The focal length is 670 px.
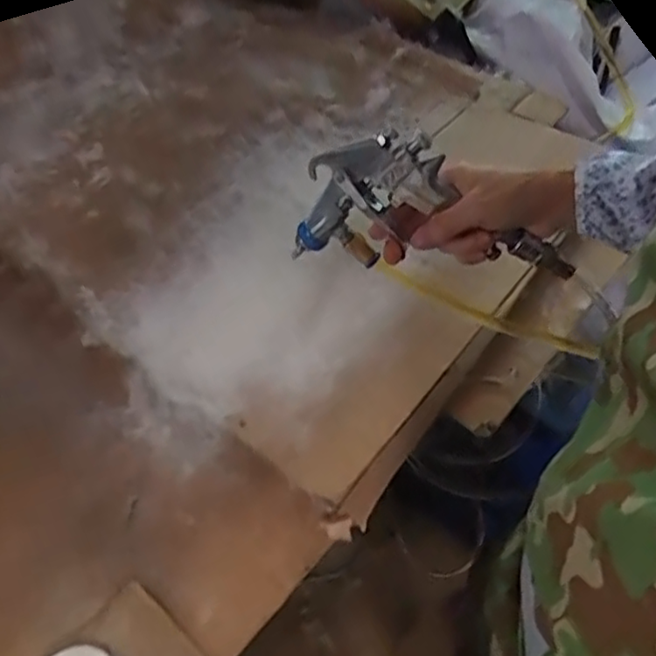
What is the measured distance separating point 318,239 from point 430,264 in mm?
166

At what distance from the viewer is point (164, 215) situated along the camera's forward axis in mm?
727

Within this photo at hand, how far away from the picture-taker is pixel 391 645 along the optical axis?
45.09 inches

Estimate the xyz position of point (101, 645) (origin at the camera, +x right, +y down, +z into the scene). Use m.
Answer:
(-0.163, 0.230, 0.484)

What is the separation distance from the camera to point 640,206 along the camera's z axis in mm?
459

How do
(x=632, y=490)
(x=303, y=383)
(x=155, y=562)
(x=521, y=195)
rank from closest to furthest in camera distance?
1. (x=632, y=490)
2. (x=521, y=195)
3. (x=155, y=562)
4. (x=303, y=383)

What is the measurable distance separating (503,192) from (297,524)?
0.307 metres

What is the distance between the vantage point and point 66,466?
579 mm

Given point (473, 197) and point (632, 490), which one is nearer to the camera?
point (632, 490)

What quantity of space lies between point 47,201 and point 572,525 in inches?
23.34

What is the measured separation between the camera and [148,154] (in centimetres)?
76.5

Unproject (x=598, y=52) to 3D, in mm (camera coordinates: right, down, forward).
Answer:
(410, -418, 1015)

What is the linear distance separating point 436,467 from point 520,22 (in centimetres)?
65.6

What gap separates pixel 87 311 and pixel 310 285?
20.8 centimetres

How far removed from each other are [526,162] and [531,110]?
0.094 m

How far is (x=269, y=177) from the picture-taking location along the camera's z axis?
71.6 centimetres

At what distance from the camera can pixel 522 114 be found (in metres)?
0.870

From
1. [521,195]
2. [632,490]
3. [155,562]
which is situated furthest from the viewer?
[155,562]

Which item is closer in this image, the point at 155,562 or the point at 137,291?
the point at 155,562

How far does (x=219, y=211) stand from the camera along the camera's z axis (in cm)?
73.0

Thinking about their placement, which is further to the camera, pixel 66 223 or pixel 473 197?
pixel 66 223

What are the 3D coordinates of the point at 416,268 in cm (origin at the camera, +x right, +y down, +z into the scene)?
(8.7, -5.9, 65.9)

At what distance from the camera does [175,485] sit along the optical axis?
0.572 m
